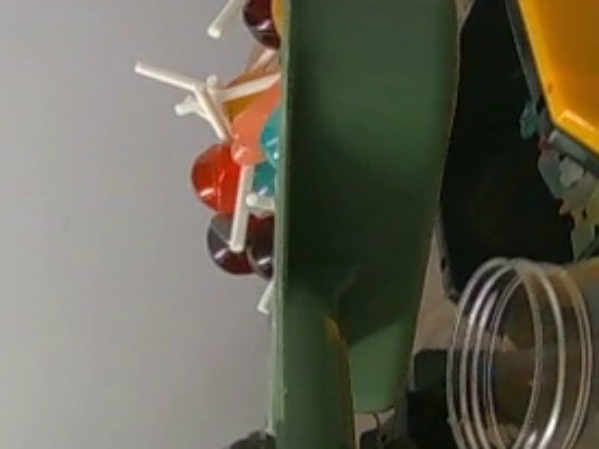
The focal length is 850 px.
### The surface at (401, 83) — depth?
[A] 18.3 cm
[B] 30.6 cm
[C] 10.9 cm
C

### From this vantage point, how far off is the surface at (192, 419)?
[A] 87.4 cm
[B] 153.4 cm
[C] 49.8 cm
A

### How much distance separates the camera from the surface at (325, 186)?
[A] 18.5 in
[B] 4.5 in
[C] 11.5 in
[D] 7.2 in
B

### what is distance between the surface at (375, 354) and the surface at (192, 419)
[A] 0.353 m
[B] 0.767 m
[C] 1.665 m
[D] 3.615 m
B

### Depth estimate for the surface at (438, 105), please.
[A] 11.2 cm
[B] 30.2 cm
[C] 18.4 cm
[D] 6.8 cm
A

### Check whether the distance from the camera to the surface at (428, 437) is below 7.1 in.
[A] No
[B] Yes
A

